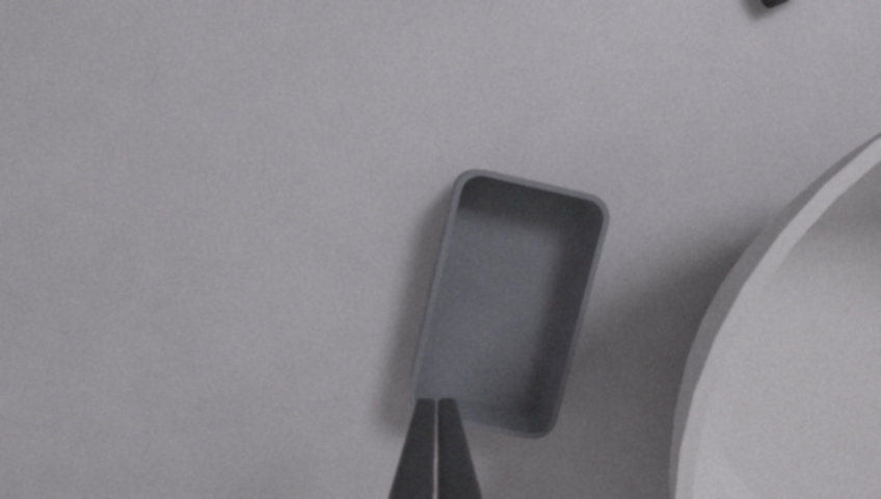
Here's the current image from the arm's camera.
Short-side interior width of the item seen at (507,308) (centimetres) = 5.5
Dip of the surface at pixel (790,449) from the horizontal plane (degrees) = 0
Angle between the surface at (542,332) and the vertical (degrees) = 90
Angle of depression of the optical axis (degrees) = 82
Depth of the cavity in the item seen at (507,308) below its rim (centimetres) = 2.2
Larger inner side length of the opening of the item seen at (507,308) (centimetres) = 9.5
